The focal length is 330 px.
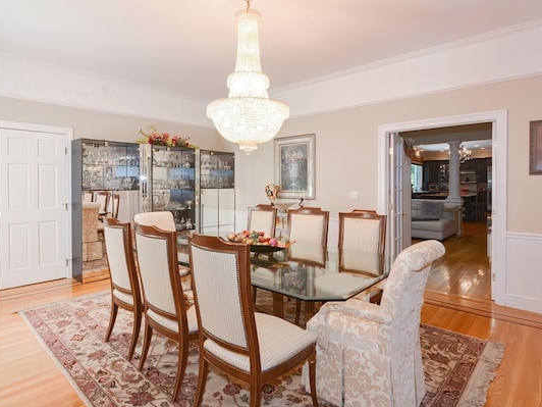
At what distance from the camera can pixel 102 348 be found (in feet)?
8.70

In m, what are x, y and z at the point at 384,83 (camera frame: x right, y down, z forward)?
(1.45, -1.54, 4.29)

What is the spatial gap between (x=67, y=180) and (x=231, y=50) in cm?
281

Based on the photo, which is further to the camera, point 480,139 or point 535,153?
point 480,139

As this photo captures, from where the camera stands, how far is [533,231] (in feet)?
11.2

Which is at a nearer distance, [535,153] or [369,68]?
[535,153]

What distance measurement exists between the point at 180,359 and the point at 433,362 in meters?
1.79

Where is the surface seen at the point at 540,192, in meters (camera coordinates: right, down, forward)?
(2.67, -0.11, 3.37)

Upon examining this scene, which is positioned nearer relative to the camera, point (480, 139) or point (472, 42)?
point (472, 42)

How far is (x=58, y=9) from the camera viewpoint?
2869 millimetres

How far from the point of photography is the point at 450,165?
944 centimetres

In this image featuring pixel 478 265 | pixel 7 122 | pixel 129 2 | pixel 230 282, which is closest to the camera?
pixel 230 282

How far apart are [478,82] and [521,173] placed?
107 centimetres

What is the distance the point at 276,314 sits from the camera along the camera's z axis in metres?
2.66

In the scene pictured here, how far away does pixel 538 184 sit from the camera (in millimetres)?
3374

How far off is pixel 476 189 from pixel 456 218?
5.24m

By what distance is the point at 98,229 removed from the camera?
4.56 metres

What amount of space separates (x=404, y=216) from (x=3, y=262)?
540cm

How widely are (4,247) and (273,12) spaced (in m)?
4.11

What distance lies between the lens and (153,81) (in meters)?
4.89

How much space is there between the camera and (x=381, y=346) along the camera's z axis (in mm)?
1738

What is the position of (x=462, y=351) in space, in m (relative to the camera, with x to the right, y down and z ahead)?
(1.48, 1.14, 2.62)

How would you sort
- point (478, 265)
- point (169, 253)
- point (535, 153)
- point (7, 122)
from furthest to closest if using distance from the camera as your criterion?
point (478, 265)
point (7, 122)
point (535, 153)
point (169, 253)
